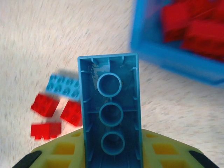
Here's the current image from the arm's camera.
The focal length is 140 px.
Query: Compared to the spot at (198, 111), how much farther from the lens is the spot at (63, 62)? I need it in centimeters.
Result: 6.7
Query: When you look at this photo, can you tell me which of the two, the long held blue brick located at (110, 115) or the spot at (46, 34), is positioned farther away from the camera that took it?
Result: spot at (46, 34)
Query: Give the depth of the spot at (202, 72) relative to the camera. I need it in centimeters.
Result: 14.9
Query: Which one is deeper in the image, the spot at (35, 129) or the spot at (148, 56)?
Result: spot at (35, 129)
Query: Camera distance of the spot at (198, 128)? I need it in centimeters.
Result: 17.9
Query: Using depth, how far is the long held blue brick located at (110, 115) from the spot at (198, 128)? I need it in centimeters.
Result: 15.2
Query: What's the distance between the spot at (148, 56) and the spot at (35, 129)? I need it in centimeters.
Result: 18.9
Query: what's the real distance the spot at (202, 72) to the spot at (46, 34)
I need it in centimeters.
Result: 28.0
